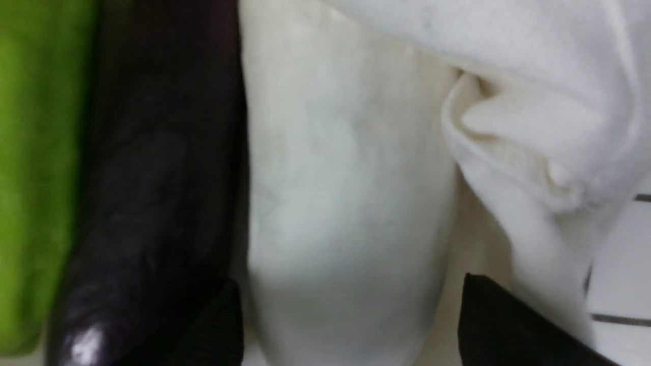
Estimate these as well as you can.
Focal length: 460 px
Q1. distance from the dark aubergine located at <152, 177> to point <345, 56>? I need it in meters. Answer in JSON.
A1. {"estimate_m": 0.049}

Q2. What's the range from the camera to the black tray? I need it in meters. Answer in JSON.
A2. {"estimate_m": null}

